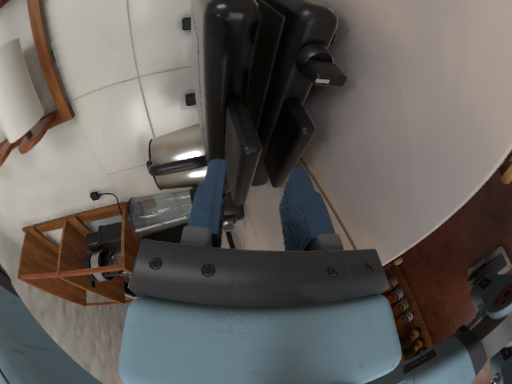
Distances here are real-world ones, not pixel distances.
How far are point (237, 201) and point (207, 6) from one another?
0.531 feet

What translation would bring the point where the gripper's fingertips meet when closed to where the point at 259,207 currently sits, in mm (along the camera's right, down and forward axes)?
(8, 37, 294)

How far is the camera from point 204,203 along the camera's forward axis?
87mm

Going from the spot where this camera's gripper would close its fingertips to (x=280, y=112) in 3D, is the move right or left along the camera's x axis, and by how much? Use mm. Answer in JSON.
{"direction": "right", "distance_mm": 20}

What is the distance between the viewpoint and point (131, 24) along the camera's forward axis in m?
0.304

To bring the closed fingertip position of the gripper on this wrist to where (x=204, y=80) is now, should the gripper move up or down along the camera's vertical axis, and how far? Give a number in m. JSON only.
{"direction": "up", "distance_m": 0.072}

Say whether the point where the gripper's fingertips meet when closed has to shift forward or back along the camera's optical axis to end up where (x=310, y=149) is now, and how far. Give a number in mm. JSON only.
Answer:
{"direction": "forward", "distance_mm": 57}

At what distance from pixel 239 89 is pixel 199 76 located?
5.2 centimetres

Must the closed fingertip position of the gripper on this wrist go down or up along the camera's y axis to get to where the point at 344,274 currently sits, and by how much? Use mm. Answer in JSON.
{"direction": "down", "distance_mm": 34}

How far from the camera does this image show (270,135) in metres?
0.187

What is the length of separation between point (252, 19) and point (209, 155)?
143mm

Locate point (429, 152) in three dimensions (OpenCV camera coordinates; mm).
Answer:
(88, -20, 73)

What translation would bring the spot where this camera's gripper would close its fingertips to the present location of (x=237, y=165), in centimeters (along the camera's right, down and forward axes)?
(-1.3, -1.5, 0.8)

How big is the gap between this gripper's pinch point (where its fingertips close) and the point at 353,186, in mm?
74

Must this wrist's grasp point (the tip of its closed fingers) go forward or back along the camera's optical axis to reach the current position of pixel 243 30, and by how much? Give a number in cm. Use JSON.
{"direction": "back", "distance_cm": 4.8}

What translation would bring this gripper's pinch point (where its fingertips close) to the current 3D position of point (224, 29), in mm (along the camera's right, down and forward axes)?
(-16, -82, -51)

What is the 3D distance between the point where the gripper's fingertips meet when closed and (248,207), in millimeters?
410

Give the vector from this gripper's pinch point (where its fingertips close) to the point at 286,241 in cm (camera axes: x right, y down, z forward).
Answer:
(1.9, 3.4, -1.2)

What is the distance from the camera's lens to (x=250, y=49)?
0.099 m

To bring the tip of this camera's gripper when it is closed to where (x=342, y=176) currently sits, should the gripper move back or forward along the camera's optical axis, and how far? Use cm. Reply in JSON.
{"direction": "forward", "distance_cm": 1.9}
